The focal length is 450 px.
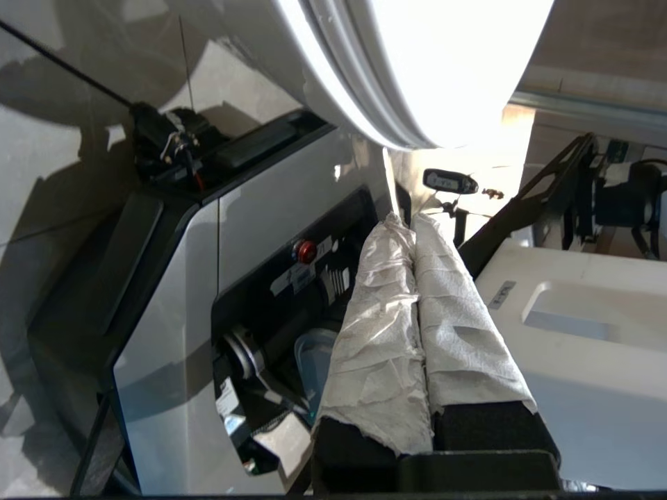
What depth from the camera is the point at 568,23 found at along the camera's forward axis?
151.4 centimetres

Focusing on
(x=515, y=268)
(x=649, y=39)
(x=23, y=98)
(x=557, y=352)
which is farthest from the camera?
(x=649, y=39)

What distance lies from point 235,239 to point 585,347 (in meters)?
0.324

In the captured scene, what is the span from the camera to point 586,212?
0.596 meters

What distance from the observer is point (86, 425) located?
0.521 meters

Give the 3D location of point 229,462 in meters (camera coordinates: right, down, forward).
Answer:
(-0.137, 0.283, 0.604)

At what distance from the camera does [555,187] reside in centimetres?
53.1

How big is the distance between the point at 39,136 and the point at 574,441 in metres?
0.618

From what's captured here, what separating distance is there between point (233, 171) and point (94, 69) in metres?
0.221

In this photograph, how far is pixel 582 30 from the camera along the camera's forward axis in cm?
149.8

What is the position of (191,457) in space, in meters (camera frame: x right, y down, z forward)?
(-0.164, 0.242, 0.531)

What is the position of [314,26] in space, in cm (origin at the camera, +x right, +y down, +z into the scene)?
(-0.8, -9.8, 20.0)

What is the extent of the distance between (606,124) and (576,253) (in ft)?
3.072

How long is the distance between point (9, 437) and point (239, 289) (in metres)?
0.421

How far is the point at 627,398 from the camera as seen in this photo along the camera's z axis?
0.278 metres

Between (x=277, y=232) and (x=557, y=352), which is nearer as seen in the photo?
(x=557, y=352)

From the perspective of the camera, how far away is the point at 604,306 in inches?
14.29

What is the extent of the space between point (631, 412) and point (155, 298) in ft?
1.267

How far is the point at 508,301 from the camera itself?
37.6cm

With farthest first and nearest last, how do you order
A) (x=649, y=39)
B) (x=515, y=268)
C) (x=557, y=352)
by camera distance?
(x=649, y=39)
(x=515, y=268)
(x=557, y=352)

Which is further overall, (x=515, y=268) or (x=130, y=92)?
(x=130, y=92)

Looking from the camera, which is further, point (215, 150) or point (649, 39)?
point (649, 39)

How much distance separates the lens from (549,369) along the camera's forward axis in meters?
0.310
